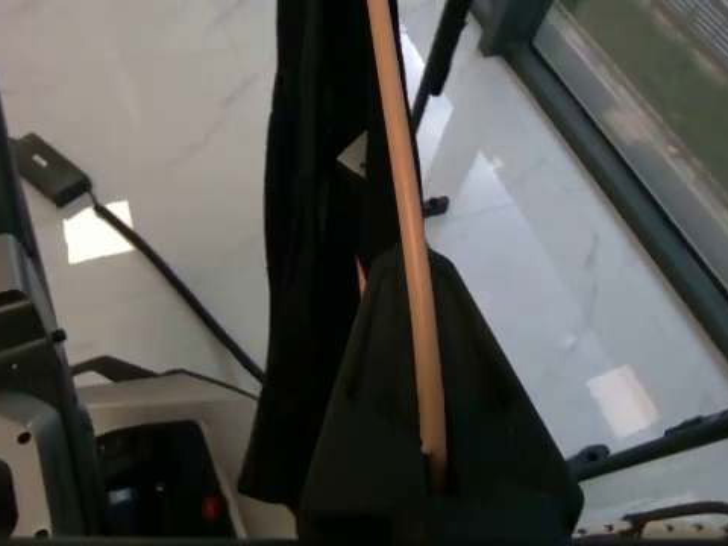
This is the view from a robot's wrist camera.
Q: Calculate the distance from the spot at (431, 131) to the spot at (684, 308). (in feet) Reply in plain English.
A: Estimated: 2.9 feet.
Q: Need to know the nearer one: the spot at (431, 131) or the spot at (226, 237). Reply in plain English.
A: The nearer one is the spot at (226, 237).
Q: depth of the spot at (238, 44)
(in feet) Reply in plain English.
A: Around 4.9 feet.
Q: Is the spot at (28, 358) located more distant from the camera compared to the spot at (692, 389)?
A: No
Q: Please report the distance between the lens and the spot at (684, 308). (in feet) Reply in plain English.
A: 4.3 feet from the camera.
